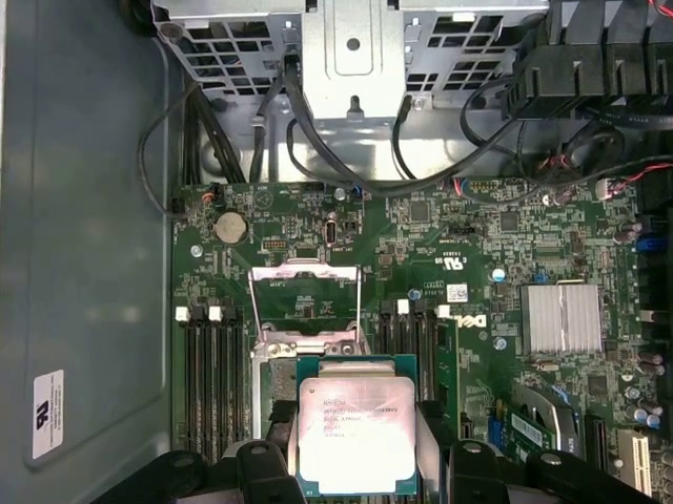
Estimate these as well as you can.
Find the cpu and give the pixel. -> column 355, row 433
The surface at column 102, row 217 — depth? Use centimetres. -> 19.5
